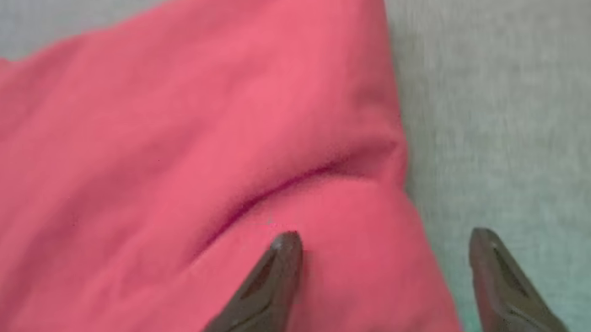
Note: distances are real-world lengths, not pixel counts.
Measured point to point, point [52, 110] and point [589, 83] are 0.198 m apart.
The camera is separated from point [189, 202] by 0.135 m.
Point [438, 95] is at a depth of 0.149 m.
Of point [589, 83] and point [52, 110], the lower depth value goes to point [589, 83].
